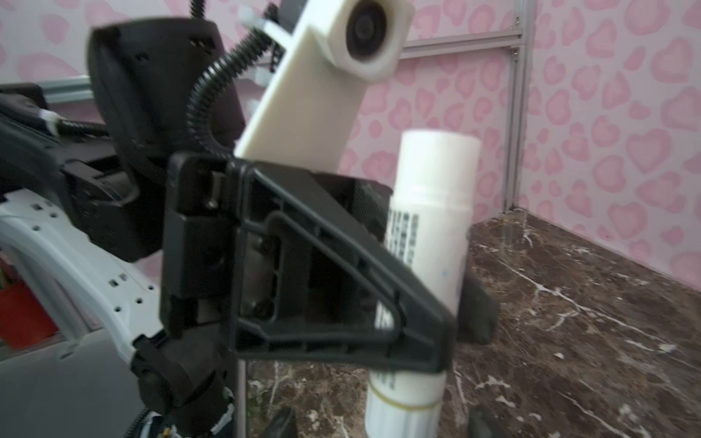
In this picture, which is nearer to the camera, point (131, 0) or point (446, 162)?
point (446, 162)

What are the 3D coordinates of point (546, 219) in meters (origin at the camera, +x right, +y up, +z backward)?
(0.510, -0.003, -0.742)

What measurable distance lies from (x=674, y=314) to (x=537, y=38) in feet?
1.923

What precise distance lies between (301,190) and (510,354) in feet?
1.425

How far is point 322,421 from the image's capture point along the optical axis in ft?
1.248

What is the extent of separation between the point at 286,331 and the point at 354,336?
0.090 ft

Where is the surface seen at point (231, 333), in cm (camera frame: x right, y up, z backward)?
(-4.3, -3.9, -11.5)

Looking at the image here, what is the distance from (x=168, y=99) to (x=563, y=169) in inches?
30.67

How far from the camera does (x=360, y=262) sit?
0.290 ft

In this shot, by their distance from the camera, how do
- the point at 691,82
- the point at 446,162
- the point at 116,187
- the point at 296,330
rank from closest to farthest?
1. the point at 446,162
2. the point at 296,330
3. the point at 116,187
4. the point at 691,82

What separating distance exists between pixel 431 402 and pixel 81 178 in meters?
0.240

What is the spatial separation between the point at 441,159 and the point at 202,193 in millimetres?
86

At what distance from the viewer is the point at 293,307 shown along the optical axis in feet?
0.377

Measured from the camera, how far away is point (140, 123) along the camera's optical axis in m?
0.168

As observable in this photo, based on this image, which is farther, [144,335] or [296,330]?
[144,335]

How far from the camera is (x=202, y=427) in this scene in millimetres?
373

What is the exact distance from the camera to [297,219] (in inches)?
3.91

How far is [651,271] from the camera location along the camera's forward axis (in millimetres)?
492

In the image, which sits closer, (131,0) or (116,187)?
(116,187)

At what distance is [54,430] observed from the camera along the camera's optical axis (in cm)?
44.2

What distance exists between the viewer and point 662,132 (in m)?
0.475

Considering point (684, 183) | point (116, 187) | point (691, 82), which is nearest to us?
point (116, 187)

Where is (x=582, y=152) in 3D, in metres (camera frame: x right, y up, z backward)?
(0.505, 0.135, -0.617)
